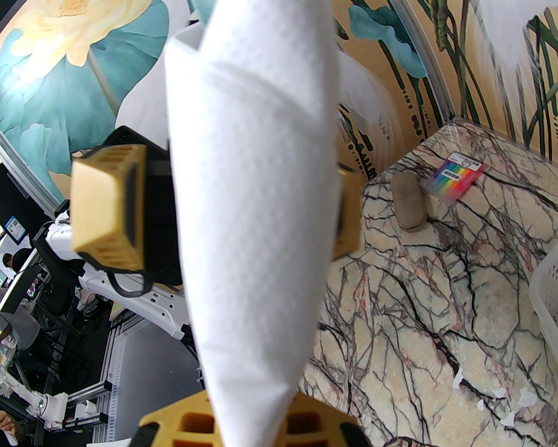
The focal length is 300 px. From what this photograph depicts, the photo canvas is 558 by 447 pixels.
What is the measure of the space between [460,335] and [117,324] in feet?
3.261

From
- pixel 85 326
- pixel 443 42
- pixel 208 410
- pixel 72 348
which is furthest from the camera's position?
pixel 85 326

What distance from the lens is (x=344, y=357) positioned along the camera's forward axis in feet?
1.305

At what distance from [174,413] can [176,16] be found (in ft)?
2.125

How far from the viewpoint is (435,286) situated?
37.6cm

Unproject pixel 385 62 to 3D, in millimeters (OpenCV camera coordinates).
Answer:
(328, -401, 575)

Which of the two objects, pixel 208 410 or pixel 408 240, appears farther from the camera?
pixel 408 240

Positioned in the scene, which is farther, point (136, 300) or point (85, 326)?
point (85, 326)

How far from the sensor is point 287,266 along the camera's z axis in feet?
0.148

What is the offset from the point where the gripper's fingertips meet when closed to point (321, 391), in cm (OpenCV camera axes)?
(10.2, 19.9, 28.6)

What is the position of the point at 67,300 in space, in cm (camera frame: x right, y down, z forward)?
(-121.5, 48.8, 159.5)

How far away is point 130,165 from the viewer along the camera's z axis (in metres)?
0.091

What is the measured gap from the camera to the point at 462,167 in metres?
0.462

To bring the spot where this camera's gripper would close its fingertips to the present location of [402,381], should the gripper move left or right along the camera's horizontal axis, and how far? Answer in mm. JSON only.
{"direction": "right", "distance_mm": 201}

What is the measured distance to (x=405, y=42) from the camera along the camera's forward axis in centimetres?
54.8

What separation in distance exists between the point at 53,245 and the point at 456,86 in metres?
0.913

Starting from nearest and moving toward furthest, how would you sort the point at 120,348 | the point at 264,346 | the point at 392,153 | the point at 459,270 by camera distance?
1. the point at 264,346
2. the point at 459,270
3. the point at 392,153
4. the point at 120,348

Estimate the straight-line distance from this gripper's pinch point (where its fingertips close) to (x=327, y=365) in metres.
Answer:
0.375

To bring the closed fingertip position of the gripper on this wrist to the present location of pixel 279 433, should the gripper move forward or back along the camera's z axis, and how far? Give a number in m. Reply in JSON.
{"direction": "back", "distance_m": 0.035}

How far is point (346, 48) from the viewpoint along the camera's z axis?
0.551 metres

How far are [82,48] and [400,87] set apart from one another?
76.9cm

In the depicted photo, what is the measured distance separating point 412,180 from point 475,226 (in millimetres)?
170

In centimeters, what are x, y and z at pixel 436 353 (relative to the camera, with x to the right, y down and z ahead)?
(25.1, 17.3, 30.6)

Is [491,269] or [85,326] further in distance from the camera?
[85,326]

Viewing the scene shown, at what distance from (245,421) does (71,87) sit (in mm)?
701

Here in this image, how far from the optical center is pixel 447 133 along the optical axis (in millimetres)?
576

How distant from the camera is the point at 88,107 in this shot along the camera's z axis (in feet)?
1.753
